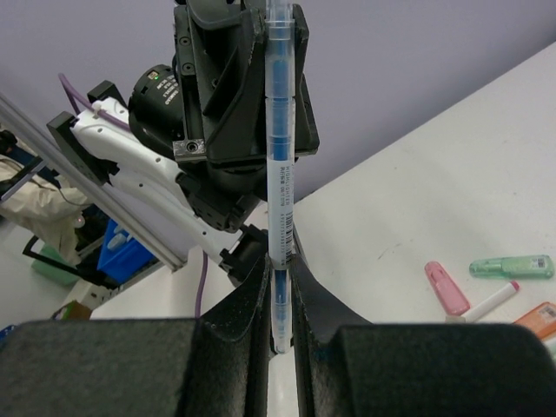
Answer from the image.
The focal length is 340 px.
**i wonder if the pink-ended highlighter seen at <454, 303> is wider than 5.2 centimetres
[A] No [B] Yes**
[A] No

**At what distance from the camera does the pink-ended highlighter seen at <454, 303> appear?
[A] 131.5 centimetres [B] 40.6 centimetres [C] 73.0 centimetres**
[B] 40.6 centimetres

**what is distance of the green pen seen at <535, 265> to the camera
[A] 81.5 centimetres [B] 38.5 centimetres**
[B] 38.5 centimetres

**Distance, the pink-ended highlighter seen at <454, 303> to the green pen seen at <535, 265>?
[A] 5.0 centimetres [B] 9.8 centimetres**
[B] 9.8 centimetres

